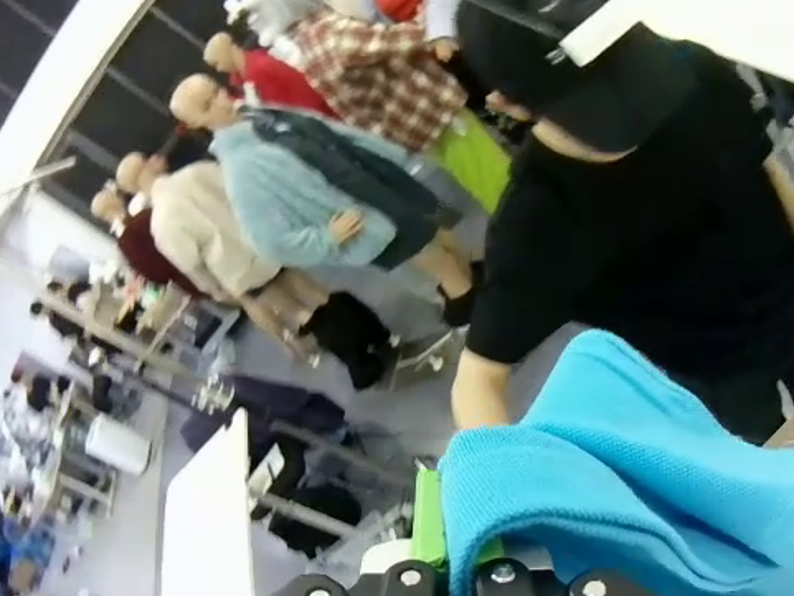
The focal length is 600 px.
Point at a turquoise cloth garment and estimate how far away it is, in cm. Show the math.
Position in the image: (284, 202)
Edges: (258, 251), (314, 171)
Size in the image = sqrt((314 - 258)**2 + (251 - 171)**2) = 98 px
Physical size ~ 30.6 cm
Depth = focal length * physical size / size in the image = 600 * 30.6 / 98 = 187.3 cm
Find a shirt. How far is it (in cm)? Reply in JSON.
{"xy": [375, 71], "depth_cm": 204.7}
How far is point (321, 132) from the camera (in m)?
1.91
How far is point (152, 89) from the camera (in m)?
5.67
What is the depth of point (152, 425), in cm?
593.1
